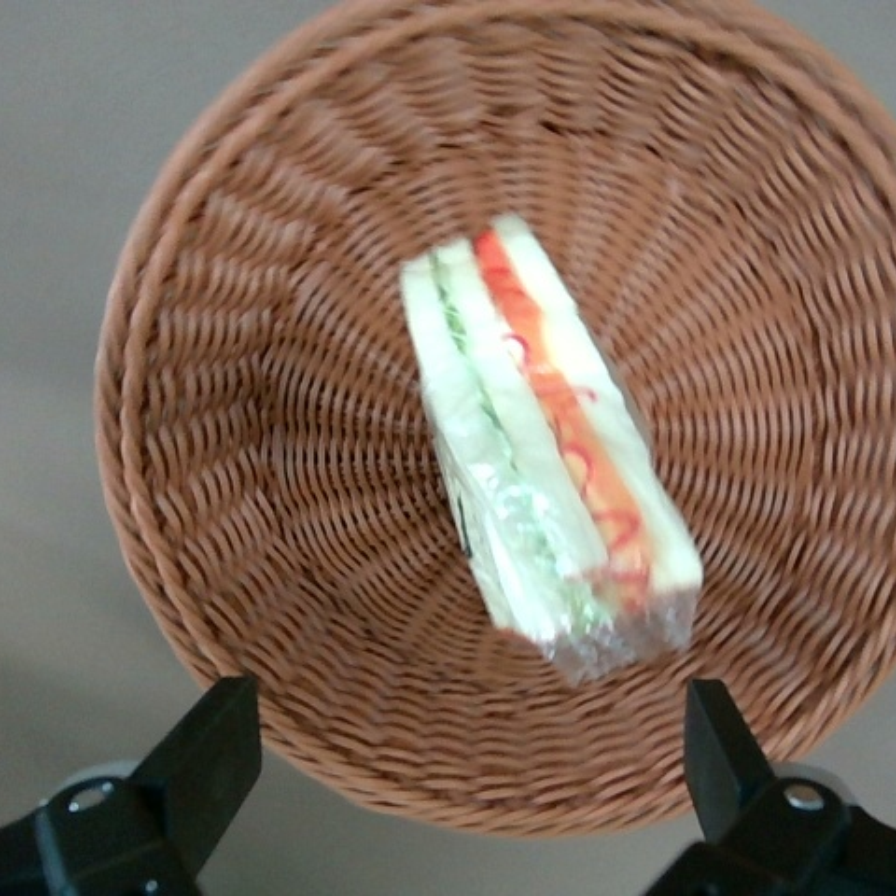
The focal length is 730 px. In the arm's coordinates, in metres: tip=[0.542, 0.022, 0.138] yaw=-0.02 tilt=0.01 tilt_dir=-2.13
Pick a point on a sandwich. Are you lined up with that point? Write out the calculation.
Sandwich: at (546, 458)
Spot straight below the gripper: (488, 618)
Gap right in the image ≈ 0.017 m
Gap up in the image ≈ 0.047 m
Image right, in the arm's axes = (cos(yaw), sin(yaw)) = (cos(-0.02), sin(-0.02)) = (1.000, -0.020)
Image up, in the arm's axes = (-sin(yaw), cos(yaw)) = (0.020, 1.000)
Move = gap right · image right + gap up · image up = 0.017 · (1.000, -0.020) + 0.047 · (0.020, 1.000) = (0.018, 0.047) m
New position = tip + move = (0.542, 0.022) + (0.018, 0.047) = (0.560, 0.069) m
Distance to move = √(0.018² + 0.047²) = 0.050 m
Lined up (within 0.02 m)? 0.050 ≥ 0.02, so no
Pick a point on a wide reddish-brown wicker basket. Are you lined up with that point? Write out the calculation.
Wide reddish-brown wicker basket: at (266, 376)
Spot straight below the gripper: (488, 618)
Gap right in the image ≈ -0.087 m
Gap up in the image ≈ 0.063 m
Image right, in the arm's axes = (cos(yaw), sin(yaw)) = (cos(-0.02), sin(-0.02)) = (1.000, -0.020)
Image up, in the arm's axes = (-sin(yaw), cos(yaw)) = (0.020, 1.000)
Move = gap right · image right + gap up · image up = -0.087 · (1.000, -0.020) + 0.063 · (0.020, 1.000) = (-0.086, 0.065) m
New position = tip + move = (0.542, 0.022) + (-0.086, 0.065) = (0.456, 0.087) m
Distance to move = √((-0.086)² + 0.065²) = 0.108 m
Lined up (within 0.02 m)? 0.108 ≥ 0.02, so no
